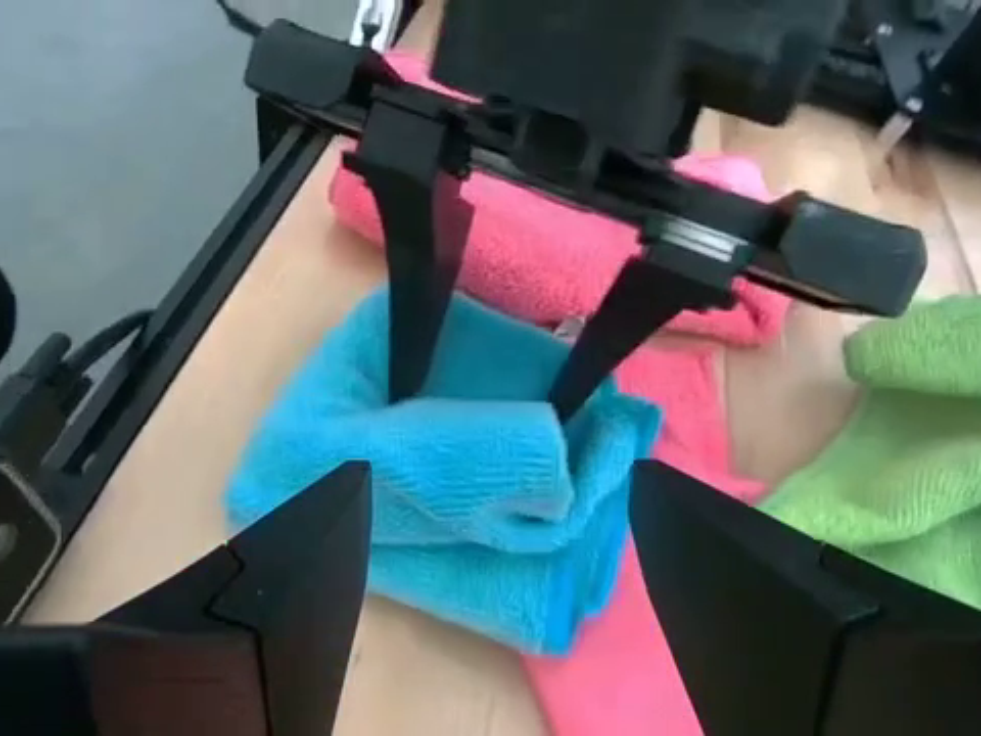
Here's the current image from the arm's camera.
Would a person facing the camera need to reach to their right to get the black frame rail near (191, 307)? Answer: Yes
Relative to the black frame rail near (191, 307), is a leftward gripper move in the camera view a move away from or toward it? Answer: Toward
